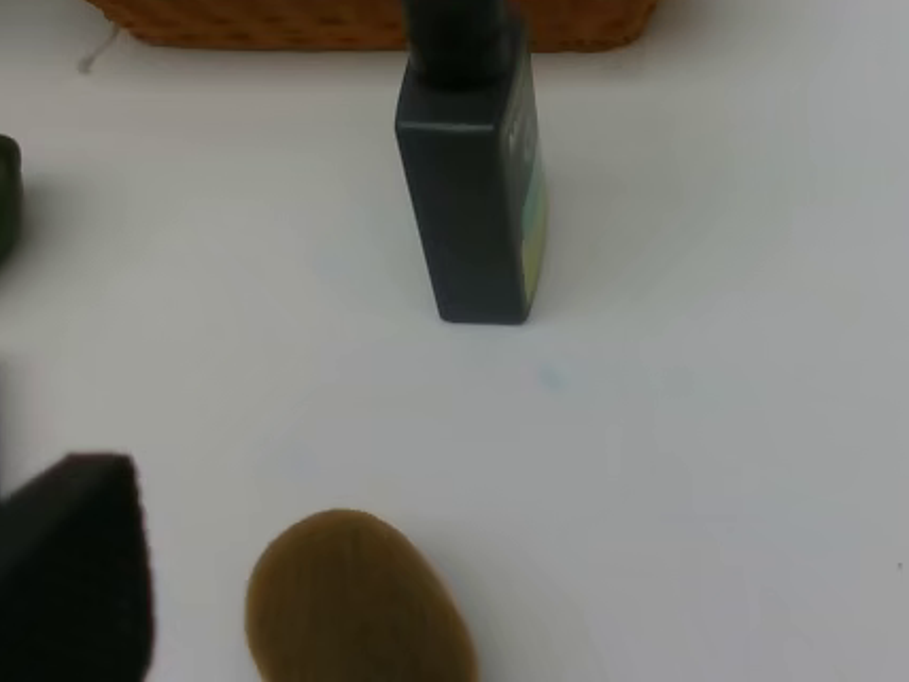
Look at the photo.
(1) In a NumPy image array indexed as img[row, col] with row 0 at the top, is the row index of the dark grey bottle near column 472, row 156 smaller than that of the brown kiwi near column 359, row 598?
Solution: yes
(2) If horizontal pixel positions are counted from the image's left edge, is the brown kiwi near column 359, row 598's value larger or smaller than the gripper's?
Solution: smaller
